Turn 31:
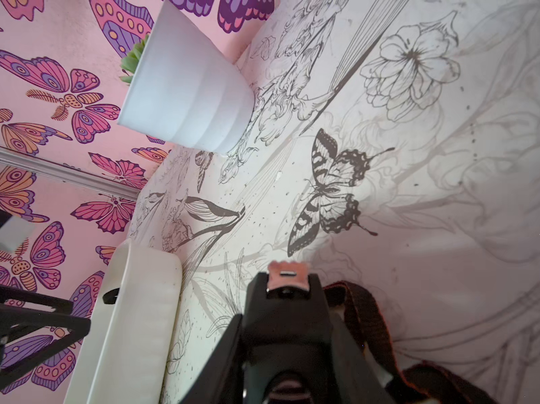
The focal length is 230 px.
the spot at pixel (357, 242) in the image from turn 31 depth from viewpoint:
12.4 cm
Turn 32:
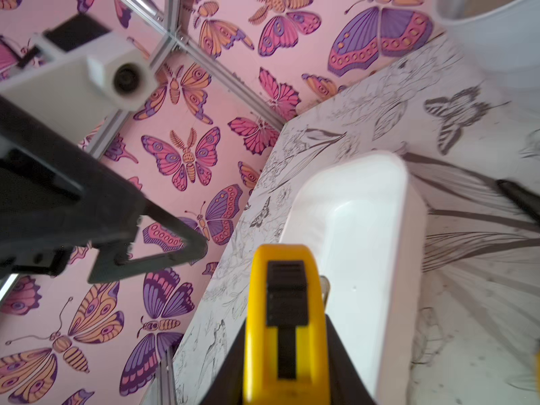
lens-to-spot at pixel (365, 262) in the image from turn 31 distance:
11.6 cm
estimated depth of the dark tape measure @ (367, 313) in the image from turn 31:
10.5 cm
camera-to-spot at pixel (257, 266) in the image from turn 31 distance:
18.7 cm
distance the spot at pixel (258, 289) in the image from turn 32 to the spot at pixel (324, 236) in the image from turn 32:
26.6 cm
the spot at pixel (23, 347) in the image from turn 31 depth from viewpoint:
60.0 cm
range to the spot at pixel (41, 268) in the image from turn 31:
66.3 cm
